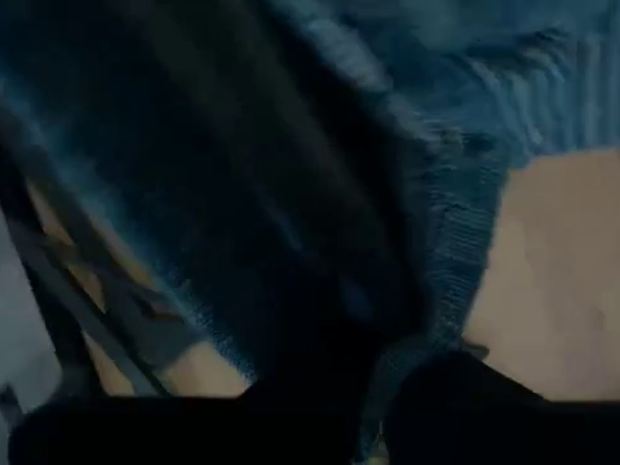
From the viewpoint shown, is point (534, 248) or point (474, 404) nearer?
point (474, 404)

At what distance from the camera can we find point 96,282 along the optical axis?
1.271ft

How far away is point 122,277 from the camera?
1.275 ft

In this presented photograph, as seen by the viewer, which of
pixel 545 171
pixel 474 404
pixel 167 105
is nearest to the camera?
pixel 474 404

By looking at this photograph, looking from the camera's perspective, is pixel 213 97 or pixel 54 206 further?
pixel 54 206

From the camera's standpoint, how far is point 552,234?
0.35m

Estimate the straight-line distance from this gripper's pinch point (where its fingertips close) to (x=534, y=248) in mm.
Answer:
302

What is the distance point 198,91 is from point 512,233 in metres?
0.31

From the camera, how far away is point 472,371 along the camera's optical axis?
66 mm

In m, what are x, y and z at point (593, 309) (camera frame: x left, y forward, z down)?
(-0.242, 0.347, 0.066)

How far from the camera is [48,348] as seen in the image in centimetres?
42.2

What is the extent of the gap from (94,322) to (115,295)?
3.0 centimetres

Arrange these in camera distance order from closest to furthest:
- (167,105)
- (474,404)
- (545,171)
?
(474,404) → (167,105) → (545,171)

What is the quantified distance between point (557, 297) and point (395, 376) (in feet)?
1.12

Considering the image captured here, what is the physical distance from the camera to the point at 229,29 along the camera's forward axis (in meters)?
0.14

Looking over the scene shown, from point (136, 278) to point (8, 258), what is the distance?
0.15 m

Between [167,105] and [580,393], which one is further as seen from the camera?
[580,393]

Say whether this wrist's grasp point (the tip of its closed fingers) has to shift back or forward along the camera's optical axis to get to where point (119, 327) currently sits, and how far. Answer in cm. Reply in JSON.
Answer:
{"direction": "forward", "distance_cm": 27.9}

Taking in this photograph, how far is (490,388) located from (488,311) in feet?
1.09

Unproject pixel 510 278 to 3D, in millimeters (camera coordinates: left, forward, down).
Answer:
(-174, 357, 40)

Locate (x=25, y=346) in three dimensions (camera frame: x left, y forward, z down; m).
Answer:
(0.282, 0.415, 0.113)

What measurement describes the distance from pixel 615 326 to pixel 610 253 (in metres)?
0.06

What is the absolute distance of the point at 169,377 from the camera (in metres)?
0.40

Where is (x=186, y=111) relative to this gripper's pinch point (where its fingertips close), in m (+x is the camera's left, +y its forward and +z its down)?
(0.050, 0.017, -0.057)

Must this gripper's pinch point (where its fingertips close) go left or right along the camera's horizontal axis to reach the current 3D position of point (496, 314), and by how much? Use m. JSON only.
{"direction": "right", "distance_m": 0.151}

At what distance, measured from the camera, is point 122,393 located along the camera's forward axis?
40.0 cm

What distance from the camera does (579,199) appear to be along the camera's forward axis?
13.54 inches
